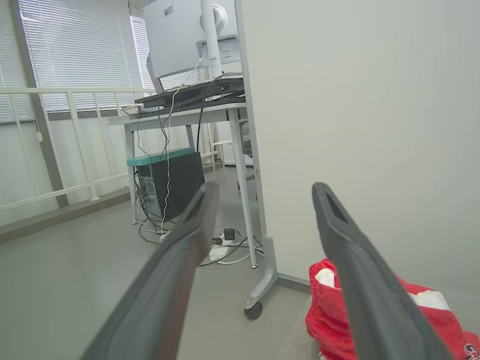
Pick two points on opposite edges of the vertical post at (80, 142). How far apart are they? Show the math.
Real size ≈ 106.1 cm
Edge pixels: (68, 92), (95, 200)
Apparent size = √((95 - 68)² + (200 - 92)²) = 111 px
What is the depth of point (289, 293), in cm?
100.0
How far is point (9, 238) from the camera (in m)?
1.96
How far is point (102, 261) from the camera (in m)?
1.47
